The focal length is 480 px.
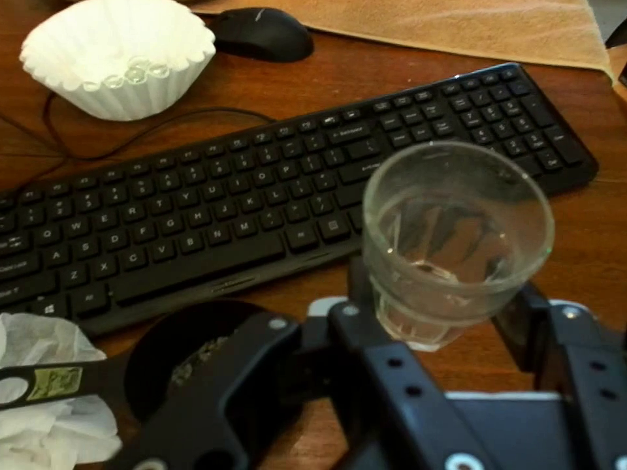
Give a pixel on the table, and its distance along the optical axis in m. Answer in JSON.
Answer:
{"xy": [609, 261], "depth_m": 0.326}

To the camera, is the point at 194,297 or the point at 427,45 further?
the point at 427,45

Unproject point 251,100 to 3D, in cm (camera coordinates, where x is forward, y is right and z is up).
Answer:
(44.0, -5.6, 12.2)

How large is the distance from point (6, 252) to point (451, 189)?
30.6cm

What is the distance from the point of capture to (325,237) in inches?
13.03

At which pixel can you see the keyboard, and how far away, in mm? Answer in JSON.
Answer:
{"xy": [260, 202], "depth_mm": 346}

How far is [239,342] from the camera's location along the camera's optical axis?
0.112m

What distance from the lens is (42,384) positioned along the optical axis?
0.858 feet

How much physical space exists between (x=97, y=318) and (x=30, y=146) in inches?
7.82

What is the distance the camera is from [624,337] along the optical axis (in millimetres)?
119

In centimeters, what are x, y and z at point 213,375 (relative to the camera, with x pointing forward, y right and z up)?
(10.0, -2.0, -2.9)

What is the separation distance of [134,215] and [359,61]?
26.1 centimetres

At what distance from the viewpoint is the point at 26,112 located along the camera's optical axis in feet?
1.461

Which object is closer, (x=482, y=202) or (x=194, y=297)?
(x=482, y=202)

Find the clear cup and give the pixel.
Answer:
[436, 296]

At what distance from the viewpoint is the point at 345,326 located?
118 mm

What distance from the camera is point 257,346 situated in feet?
0.359

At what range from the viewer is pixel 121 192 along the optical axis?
1.161ft

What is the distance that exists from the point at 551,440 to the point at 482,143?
0.322m
